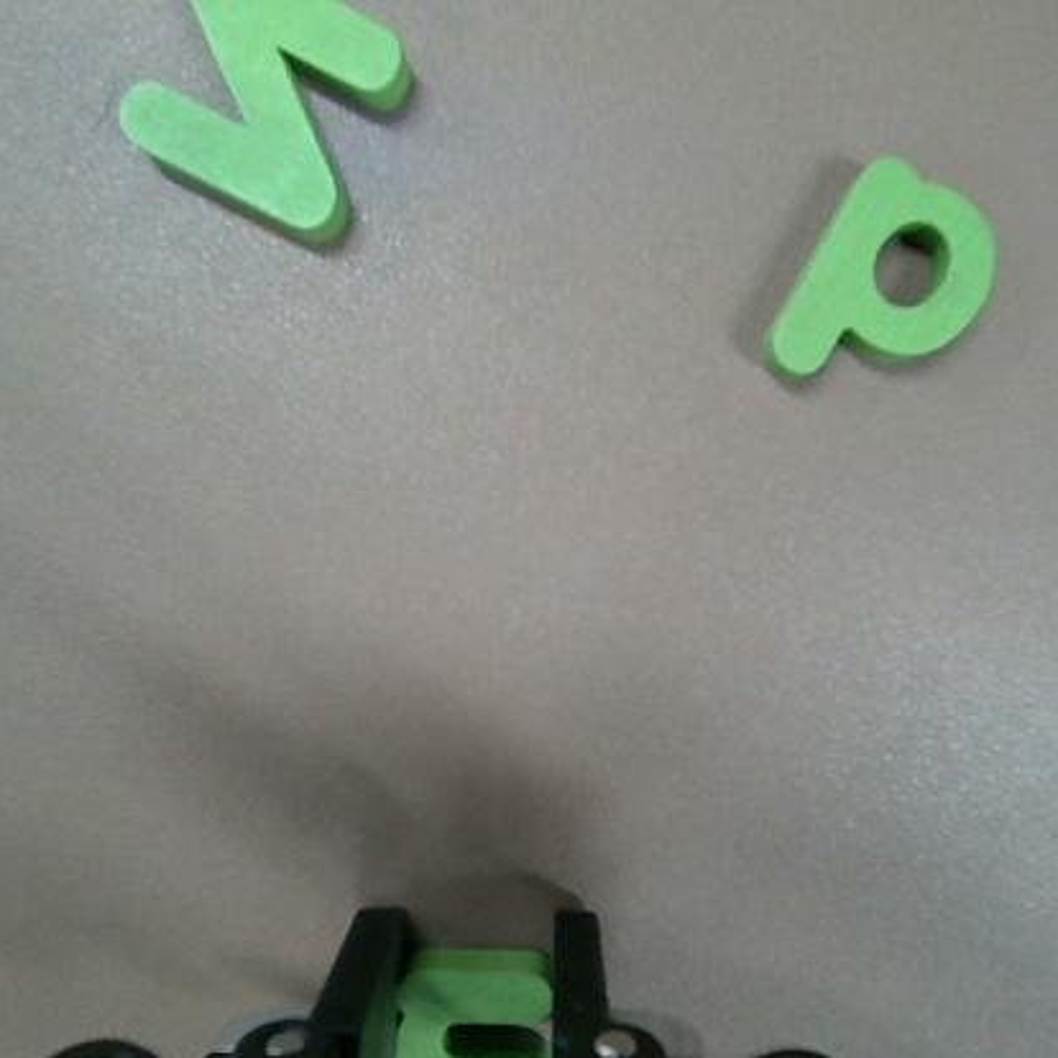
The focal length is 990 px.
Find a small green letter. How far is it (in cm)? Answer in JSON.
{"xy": [839, 300], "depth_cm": 14.1}
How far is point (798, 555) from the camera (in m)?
0.15
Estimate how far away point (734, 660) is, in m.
0.15
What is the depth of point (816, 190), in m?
0.15
